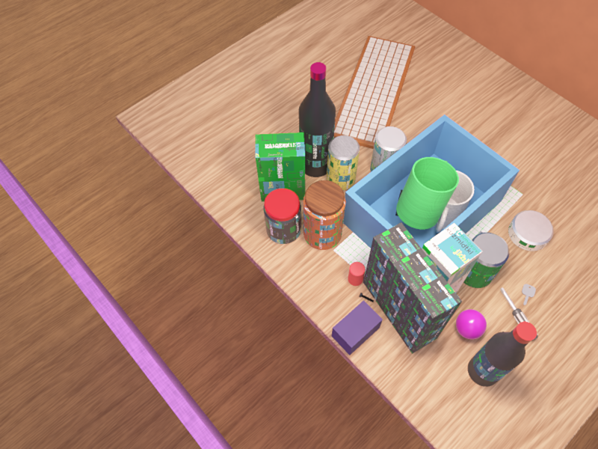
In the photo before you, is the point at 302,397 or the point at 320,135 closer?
the point at 320,135

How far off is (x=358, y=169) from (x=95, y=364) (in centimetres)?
119.1

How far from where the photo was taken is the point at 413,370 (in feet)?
3.368

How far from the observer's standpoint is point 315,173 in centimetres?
123.4

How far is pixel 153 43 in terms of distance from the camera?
2.628 m

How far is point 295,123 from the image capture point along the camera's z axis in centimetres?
132.9

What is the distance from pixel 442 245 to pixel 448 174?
0.179 meters

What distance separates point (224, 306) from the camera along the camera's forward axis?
195.3 cm

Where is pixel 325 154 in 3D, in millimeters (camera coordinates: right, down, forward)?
(58, -152, 1182)

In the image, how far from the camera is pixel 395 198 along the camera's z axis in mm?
1212

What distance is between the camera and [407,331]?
100.6 cm

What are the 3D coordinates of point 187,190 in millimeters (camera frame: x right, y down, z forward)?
(-253, -78, 1235)

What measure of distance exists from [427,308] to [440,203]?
0.734ft

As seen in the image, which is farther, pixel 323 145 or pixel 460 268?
pixel 323 145

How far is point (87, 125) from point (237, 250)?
927 mm

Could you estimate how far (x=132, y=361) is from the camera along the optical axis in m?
1.857
